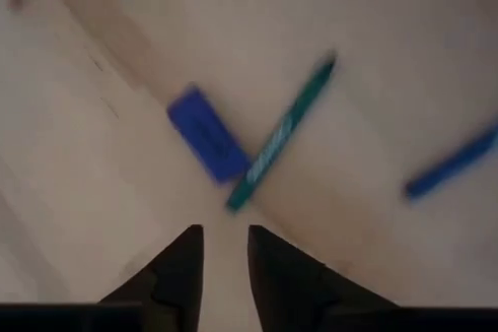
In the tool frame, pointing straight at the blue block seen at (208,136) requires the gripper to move up.
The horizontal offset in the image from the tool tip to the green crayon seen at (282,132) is 0.029 meters right.
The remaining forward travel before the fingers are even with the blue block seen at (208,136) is 0.071 meters.
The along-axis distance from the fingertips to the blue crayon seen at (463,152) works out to 0.043 meters.
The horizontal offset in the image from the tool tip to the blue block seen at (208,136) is 0.007 meters left.
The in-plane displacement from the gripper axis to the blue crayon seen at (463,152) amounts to 0.105 meters right and 0.020 meters up.
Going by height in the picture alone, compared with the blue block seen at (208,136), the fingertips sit lower.
